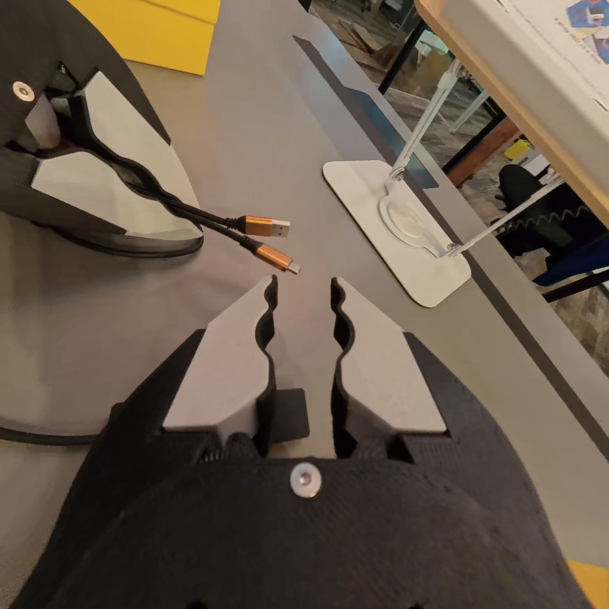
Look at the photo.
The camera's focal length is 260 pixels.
Prompt: Tell me the distance between the camera and the spot at 16,369.
Response: 125 mm

Prompt: So how far away from us is the spot at 37,220 in this picture?
Response: 113 mm

Prompt: Is the distance from the camera to the spot at 77,139 greater than the distance to the spot at 402,269? Yes or no?
Response: No

Prompt: Which lies at a shorter distance from the camera: the spot at 580,319 or the spot at 479,227?
Response: The spot at 479,227

Prompt: What's the depth of the spot at 488,278 in this frame?
Response: 401 mm

Prompt: Measure the straight-line distance from the spot at 402,269 to the spot at 479,227.
Response: 291 mm

